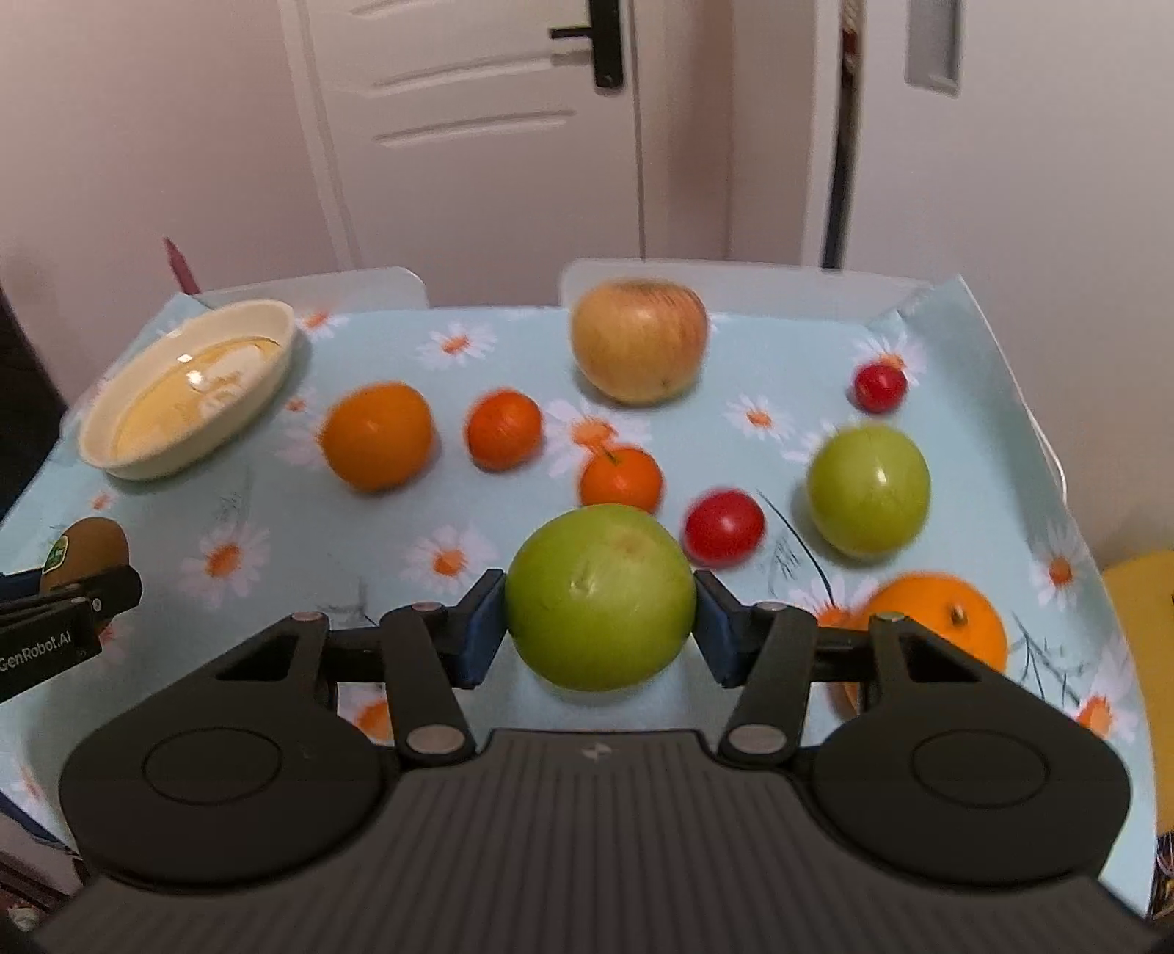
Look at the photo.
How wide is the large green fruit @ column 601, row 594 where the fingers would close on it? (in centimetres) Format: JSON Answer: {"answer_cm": 4.3}
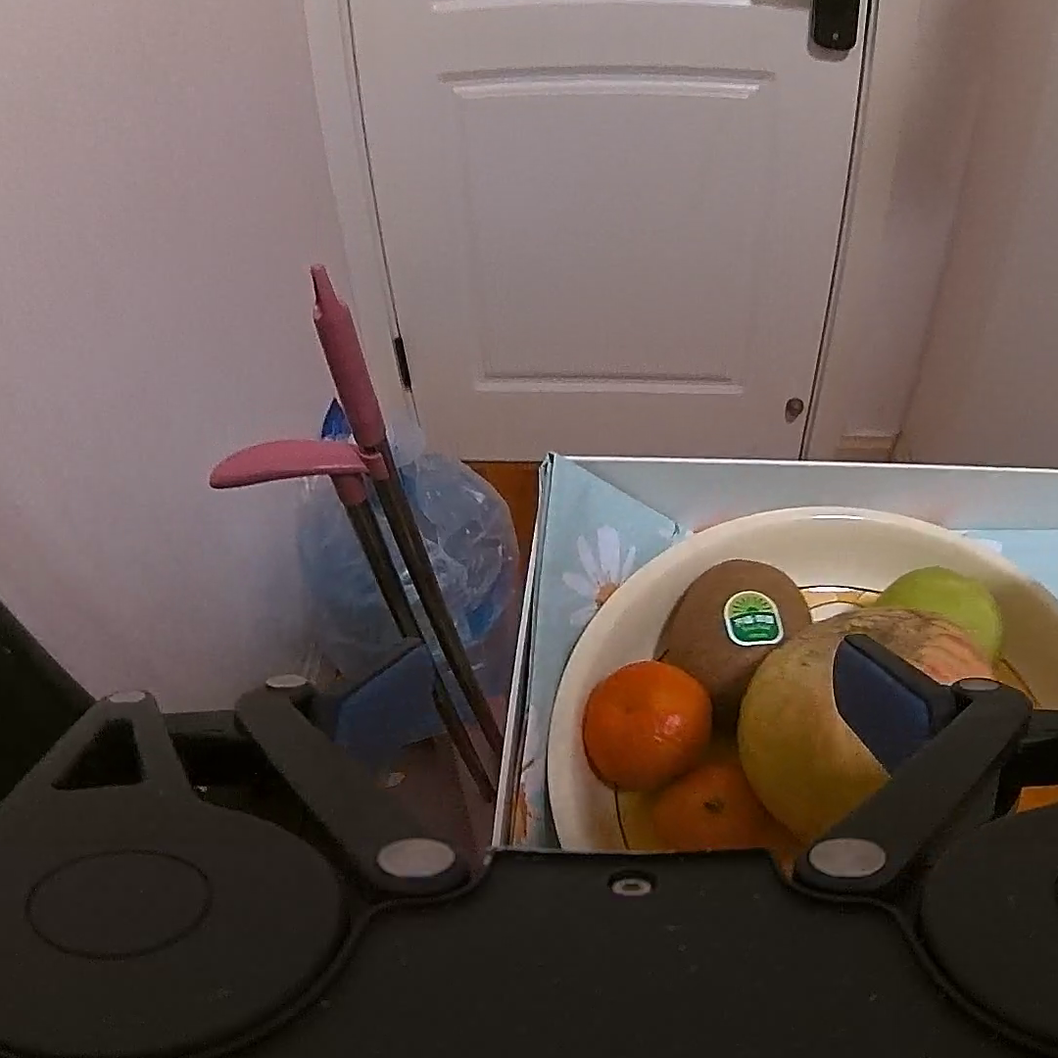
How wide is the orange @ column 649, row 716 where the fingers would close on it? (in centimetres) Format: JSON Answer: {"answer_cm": 3.9}
